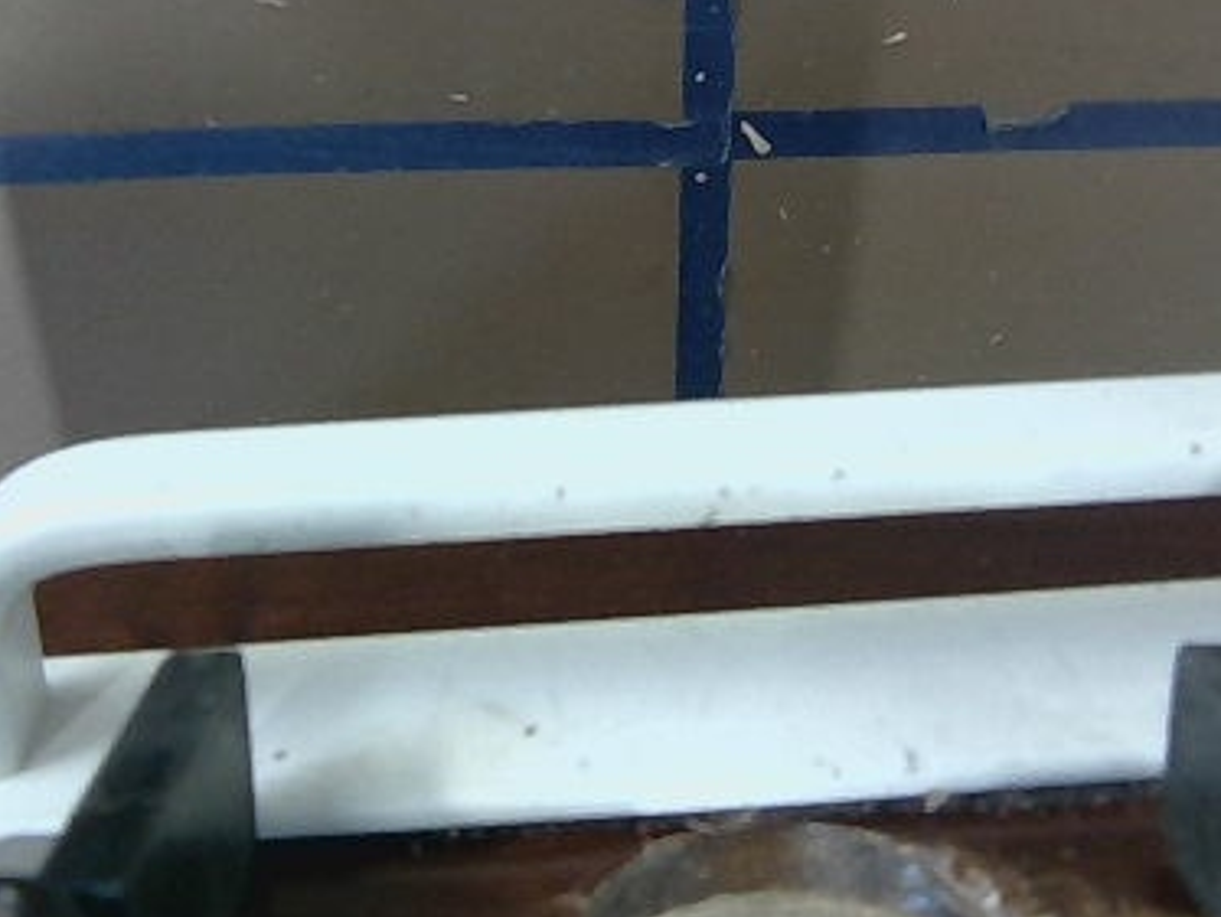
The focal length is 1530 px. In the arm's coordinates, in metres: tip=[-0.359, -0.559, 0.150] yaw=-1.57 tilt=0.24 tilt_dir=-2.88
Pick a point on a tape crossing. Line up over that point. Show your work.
Tape crossing: at (706, 135)
Where the gripper would land: (617, 160)
Gap right in the picture: about 0.018 m
Gap up in the picture: about 0.004 m
Picture right, in the arm's axes = (cos(yaw), sin(yaw)) = (cos(-1.57), sin(-1.57)) = (0.001, -1.000)
Picture up, in the arm's axes = (-sin(yaw), cos(yaw)) = (1.000, 0.001)
Move = gap right * picture right + gap up * picture up = 0.018 * (0.001, -1.000) + 0.004 * (1.000, 0.001) = (0.004, -0.018) m
New position = tip + move = (-0.359, -0.559) + (0.004, -0.018) = (-0.355, -0.577) m
Distance to move = sqrt(0.004^2 + (-0.018)^2) = 0.018 m
Lined up already (within 0.02 m)? 0.018 < 0.02, so yes
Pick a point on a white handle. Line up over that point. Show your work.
White handle: at (732, 458)
Where the gripper would land: (617, 160)
Gap right in the picture: about 0.003 m
Gap up in the picture: about 0.024 m (measured parallel to the ground, though from here the point appears below the landing spot)
Picture right, in the arm's axes = (cos(yaw), sin(yaw)) = (cos(-1.57), sin(-1.57)) = (0.001, -1.000)
Picture up, in the arm's axes = (-sin(yaw), cos(yaw)) = (1.000, 0.001)
Move = gap right * picture right + gap up * picture up = 0.003 * (0.001, -1.000) + 0.024 * (1.000, 0.001) = (0.024, -0.003) m
New position = tip + move = (-0.359, -0.559) + (0.024, -0.003) = (-0.335, -0.562) m
Distance to move = sqrt(0.024^2 + (-0.003)^2) = 0.024 m
Lined up already (within 0.02 m)? 0.024 >= 0.02, so no
